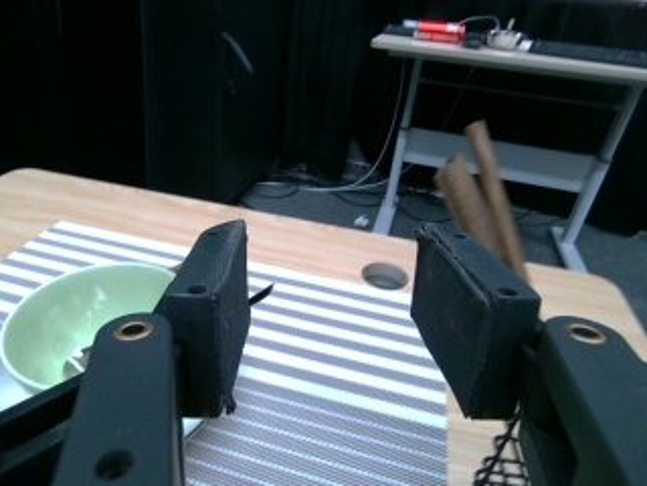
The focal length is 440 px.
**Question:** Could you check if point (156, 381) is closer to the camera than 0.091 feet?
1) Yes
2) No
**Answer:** 2) No

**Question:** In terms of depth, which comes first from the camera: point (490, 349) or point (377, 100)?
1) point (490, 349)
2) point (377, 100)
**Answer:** 1) point (490, 349)

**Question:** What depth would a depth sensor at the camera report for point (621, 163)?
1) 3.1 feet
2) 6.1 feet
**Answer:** 2) 6.1 feet

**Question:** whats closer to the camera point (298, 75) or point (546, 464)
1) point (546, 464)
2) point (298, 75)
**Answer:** 1) point (546, 464)

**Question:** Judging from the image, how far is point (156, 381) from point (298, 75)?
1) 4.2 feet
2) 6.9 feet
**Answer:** 2) 6.9 feet

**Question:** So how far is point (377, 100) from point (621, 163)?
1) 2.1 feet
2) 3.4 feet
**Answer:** 2) 3.4 feet

